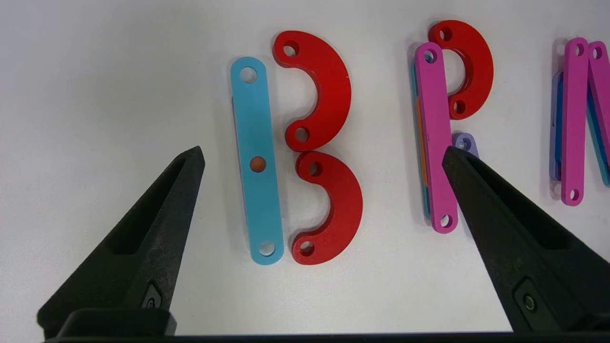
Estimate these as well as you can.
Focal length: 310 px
How far away from the viewer does the bar near (257, 162) sit?
About 18.0 centimetres
Camera-to-spot at pixel (222, 234) range?
About 18.5 centimetres
The hooks near (346, 206) are how far from the camera?
About 19.8 centimetres
Let me know the depth of the spot at pixel (104, 85).
About 16.4 centimetres
depth of the spot at pixel (255, 65)
About 17.3 centimetres
What's the camera's distance to the spot at pixel (503, 199)?
About 9.2 centimetres
